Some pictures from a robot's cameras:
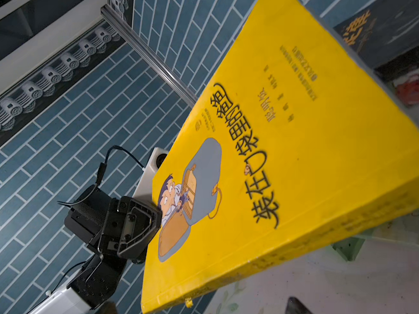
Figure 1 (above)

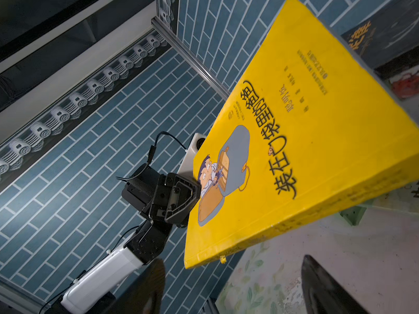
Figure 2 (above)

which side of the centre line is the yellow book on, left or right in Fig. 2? Right.
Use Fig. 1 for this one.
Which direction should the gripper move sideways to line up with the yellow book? Right.
